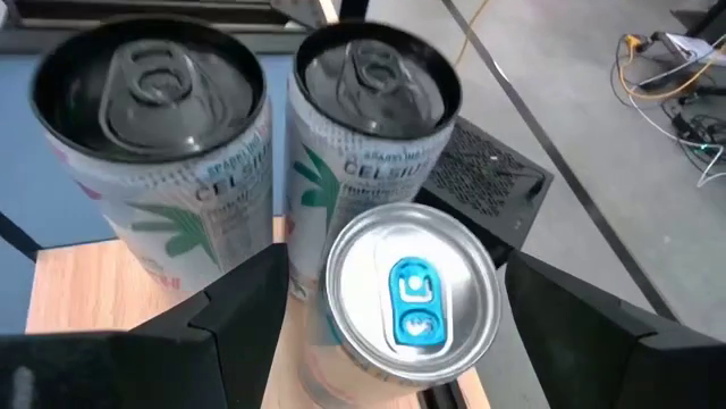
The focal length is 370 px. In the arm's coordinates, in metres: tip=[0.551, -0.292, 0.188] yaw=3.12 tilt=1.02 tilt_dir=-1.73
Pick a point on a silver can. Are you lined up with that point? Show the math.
Silver can: pixel (404, 317)
Going straight down, the gripper lands at: (402, 268)
Gap right in the picture ≈ -0.002 m
Gap up in the picture ≈ -0.017 m
Picture right, in the arm's axes = (cos(yaw), sin(yaw)) = (cos(3.12), sin(3.12)) = (-1.000, 0.022)
Picture up, in the arm's axes = (-sin(yaw), cos(yaw)) = (-0.022, -1.000)
Move = gap right · picture right + gap up · picture up = -0.002 · (-1.000, 0.022) + (-0.017) · (-0.022, -1.000) = (0.002, 0.017) m
Goal = tip + move = (0.551, -0.292) + (0.002, 0.017) = (0.553, -0.275) m
Length of the move = √(0.002² + 0.017²) = 0.017 m
Lined up (within 0.02 m)? 0.017 < 0.02, so yes
